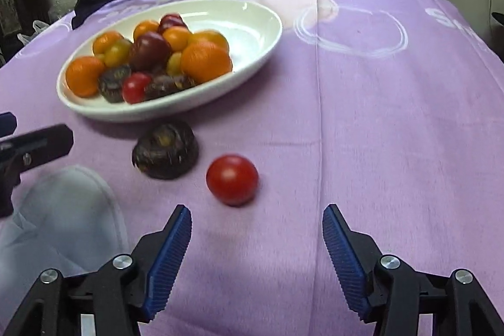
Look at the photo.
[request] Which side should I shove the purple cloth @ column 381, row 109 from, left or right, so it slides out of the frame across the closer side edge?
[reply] Left.
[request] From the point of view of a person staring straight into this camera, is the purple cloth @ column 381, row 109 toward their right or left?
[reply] Left.
